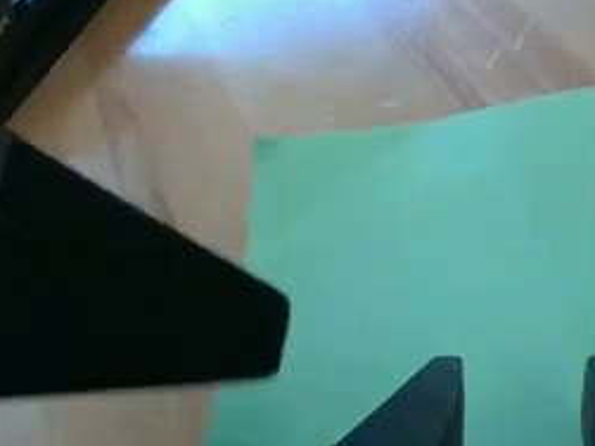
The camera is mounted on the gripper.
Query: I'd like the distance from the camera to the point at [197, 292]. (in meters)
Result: 0.112 meters from the camera.
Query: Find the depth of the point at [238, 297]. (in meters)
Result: I'd say 0.119 meters.
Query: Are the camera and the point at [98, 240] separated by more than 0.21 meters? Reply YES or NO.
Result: NO.
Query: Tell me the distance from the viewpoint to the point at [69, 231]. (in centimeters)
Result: Roughly 9.2 centimeters.
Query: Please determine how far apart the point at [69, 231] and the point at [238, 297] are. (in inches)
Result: Roughly 1.3 inches.
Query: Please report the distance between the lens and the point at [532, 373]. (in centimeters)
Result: It's about 12.7 centimeters away.
